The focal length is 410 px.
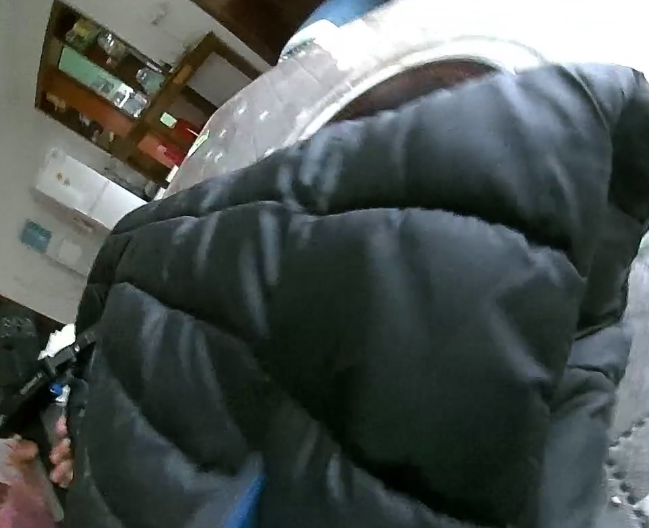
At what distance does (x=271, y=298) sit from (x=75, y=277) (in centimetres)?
469.3

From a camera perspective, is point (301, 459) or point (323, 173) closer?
point (301, 459)

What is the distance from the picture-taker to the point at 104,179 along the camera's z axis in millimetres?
3857

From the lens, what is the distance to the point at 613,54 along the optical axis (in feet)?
0.621

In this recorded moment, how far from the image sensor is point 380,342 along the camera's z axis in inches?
3.48

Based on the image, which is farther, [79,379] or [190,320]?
[79,379]

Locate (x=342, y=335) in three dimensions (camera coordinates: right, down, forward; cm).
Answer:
(0.4, 1.7, 9.6)

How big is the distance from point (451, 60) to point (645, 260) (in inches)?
9.57

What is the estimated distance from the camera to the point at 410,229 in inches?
3.80

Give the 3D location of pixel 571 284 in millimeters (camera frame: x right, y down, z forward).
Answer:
(51, 2, 76)

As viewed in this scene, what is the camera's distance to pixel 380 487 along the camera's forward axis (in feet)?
0.257

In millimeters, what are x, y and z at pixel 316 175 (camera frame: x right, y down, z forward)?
(-3, -28, 130)

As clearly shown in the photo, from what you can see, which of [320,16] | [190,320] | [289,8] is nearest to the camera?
[190,320]

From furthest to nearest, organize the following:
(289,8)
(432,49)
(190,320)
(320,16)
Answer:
1. (289,8)
2. (320,16)
3. (432,49)
4. (190,320)

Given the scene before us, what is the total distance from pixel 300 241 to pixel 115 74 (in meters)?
3.777

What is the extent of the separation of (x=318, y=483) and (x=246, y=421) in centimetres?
3.1

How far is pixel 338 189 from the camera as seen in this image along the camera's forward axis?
0.122m

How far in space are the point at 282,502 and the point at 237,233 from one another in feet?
0.272

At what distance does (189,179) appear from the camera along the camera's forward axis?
0.655 m

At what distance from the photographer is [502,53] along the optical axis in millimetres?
263

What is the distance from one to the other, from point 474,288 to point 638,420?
0.280 feet

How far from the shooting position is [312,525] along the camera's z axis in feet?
0.268

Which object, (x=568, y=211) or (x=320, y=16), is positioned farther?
(x=320, y=16)
